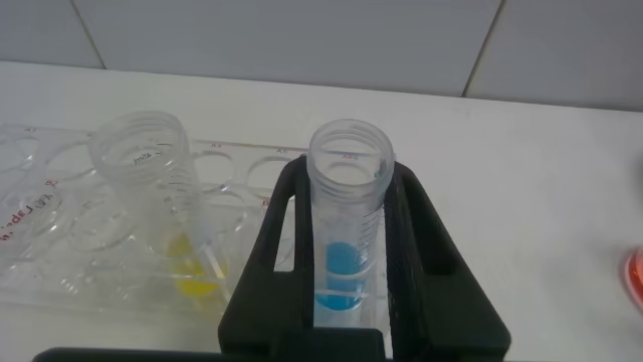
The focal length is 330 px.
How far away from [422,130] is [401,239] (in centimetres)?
24.2

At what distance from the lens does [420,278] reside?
3.08 inches

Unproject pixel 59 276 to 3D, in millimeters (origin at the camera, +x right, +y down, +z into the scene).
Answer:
(-160, 56, 199)

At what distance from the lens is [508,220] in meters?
0.243

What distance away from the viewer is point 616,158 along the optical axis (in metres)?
0.295

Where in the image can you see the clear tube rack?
[60, 231]

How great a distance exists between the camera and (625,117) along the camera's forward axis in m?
0.338

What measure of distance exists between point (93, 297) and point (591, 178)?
1.261 ft

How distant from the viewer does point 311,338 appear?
0.063 metres

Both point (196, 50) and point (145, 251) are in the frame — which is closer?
point (145, 251)

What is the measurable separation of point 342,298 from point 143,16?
32.9 centimetres

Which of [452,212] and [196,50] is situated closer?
[452,212]

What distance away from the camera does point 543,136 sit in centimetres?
31.2

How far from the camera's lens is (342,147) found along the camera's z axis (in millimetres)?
124

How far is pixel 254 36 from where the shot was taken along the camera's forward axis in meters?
0.323

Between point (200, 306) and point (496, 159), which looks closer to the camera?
point (200, 306)

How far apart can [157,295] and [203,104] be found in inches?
7.89

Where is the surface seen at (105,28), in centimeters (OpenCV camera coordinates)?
(-21.8, -16.0, 33.0)
